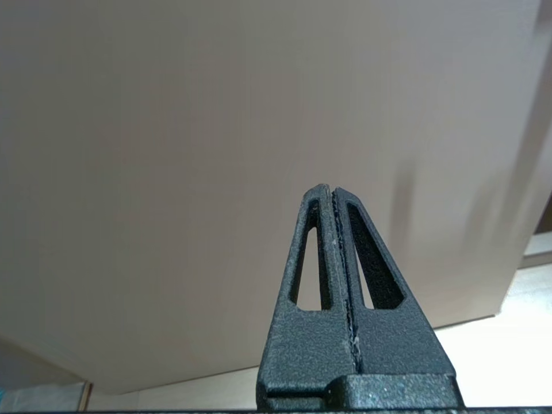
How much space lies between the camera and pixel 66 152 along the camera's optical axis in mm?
406

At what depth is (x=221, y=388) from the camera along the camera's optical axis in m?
0.86

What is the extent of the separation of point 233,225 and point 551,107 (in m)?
0.42

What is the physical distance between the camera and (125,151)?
0.41 meters

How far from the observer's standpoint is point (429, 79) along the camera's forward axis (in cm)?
37.8

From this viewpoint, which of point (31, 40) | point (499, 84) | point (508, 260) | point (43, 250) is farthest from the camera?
point (508, 260)

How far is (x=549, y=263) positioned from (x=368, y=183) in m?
0.68

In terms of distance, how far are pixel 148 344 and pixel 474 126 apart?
680 mm

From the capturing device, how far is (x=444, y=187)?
0.50 meters

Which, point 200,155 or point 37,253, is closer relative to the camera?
point 200,155

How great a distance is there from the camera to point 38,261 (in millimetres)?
528

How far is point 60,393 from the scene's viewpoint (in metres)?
0.92

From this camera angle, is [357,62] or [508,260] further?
[508,260]

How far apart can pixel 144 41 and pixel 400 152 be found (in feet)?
0.98

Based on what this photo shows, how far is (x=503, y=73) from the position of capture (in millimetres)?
381

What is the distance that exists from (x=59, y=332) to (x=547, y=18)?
825mm

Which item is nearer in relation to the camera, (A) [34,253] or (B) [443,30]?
(B) [443,30]

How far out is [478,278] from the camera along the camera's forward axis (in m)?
0.68

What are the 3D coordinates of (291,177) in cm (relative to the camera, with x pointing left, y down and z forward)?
(-1.9, -3.5, 46.0)

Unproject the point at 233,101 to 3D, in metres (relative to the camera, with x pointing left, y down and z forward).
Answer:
(0.042, -0.106, 0.380)

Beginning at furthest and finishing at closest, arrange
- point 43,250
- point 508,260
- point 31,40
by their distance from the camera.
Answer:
point 508,260
point 43,250
point 31,40

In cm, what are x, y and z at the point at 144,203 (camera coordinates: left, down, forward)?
(16.2, -0.4, 46.8)

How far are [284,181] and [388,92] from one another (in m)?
0.16
